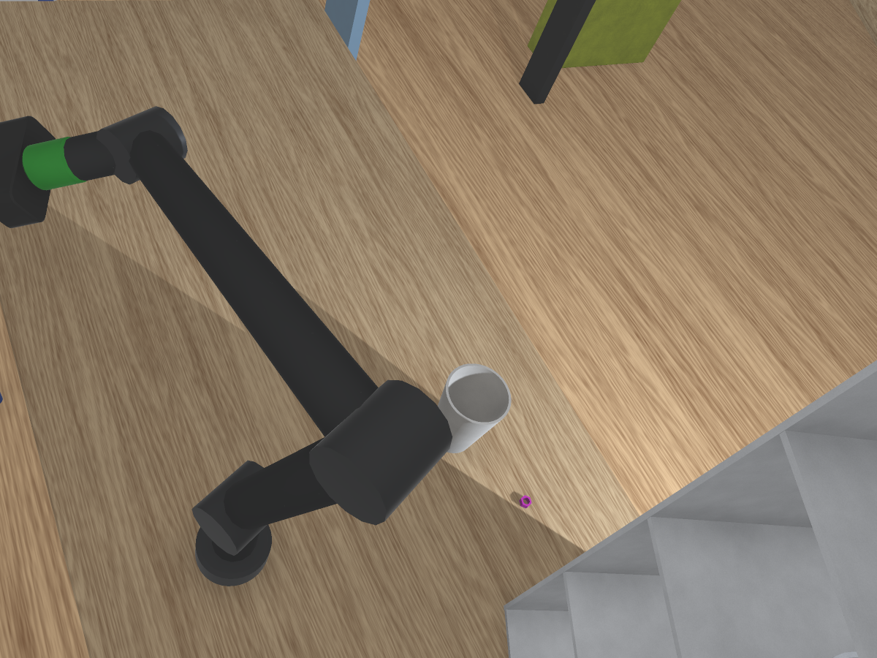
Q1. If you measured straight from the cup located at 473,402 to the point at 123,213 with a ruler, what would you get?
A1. My estimate is 0.53 metres.

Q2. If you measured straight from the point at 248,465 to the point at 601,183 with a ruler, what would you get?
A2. My estimate is 2.16 metres.

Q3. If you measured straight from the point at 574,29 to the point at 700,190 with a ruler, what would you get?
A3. My estimate is 0.79 metres.

